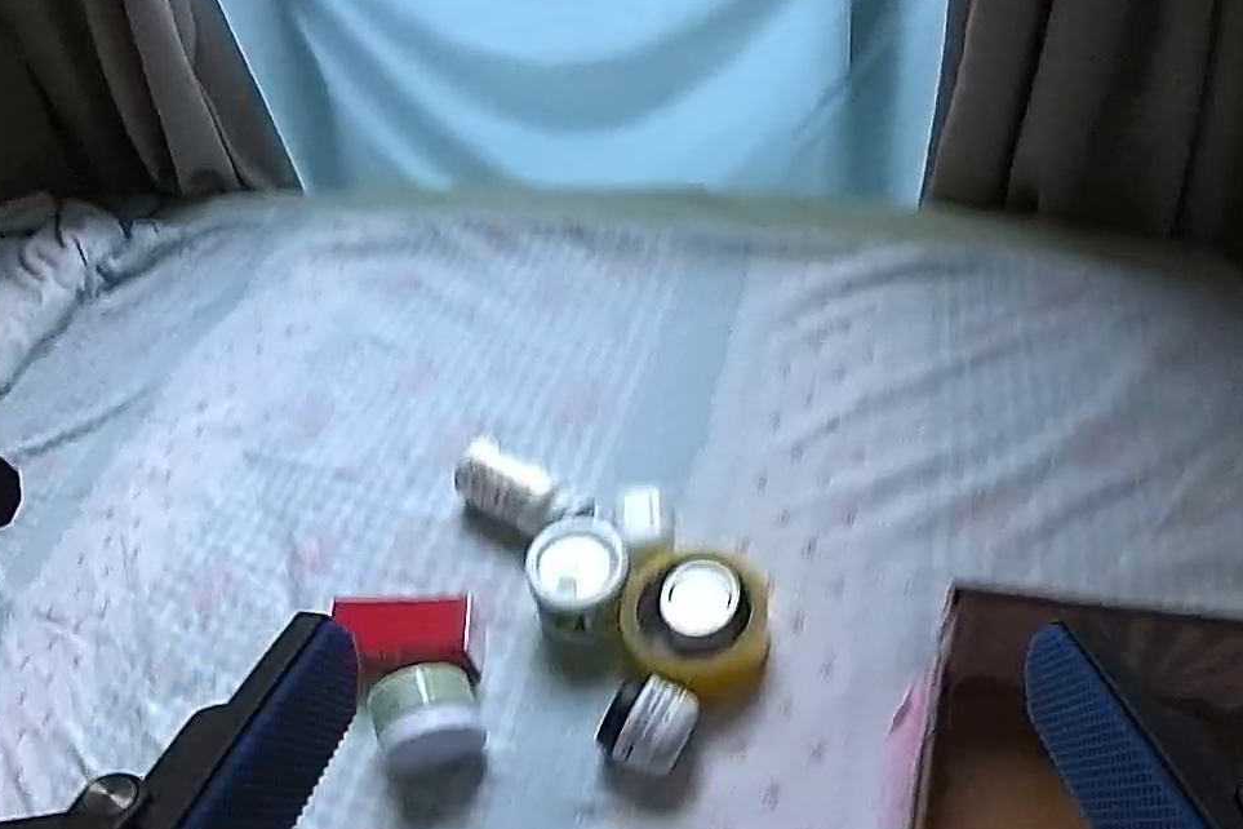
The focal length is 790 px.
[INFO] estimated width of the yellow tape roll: 9.4cm
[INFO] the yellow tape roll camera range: 48.1cm
